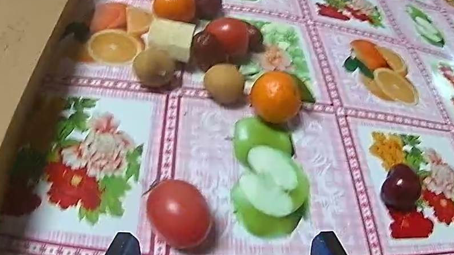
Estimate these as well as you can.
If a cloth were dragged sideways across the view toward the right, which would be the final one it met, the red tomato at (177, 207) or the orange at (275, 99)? The orange
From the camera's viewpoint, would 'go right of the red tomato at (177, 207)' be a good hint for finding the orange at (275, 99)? Yes
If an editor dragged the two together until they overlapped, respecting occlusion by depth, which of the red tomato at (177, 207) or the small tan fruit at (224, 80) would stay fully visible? The red tomato
